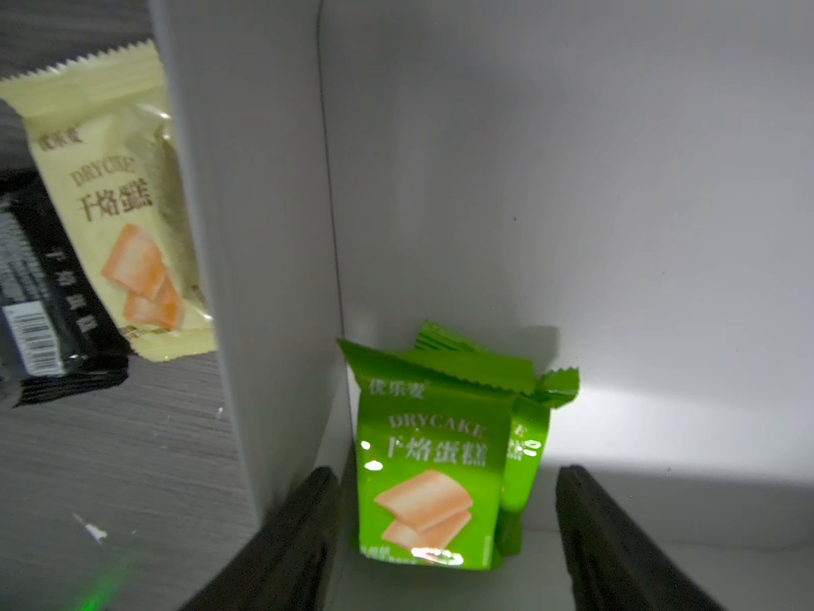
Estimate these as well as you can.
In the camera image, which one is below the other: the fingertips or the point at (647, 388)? The fingertips appear below the point at (647, 388) in the camera image.
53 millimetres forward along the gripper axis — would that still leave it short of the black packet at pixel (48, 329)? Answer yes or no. no
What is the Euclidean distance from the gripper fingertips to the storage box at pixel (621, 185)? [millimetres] 95 millimetres in a straight line.
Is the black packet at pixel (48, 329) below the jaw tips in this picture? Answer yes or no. No.
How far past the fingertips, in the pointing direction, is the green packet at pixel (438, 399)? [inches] It's 0.4 inches.
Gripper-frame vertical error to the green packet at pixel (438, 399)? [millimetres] The up/down move of the end effector in its own frame that lines it up with the green packet at pixel (438, 399) is 22 millimetres up.
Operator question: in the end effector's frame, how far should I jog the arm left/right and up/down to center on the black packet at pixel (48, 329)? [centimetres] To center the black packet at pixel (48, 329) on the tool axis, the gripper moves 13.6 centimetres to the left and 2.5 centimetres up.
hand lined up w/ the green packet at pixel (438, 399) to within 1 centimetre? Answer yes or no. no
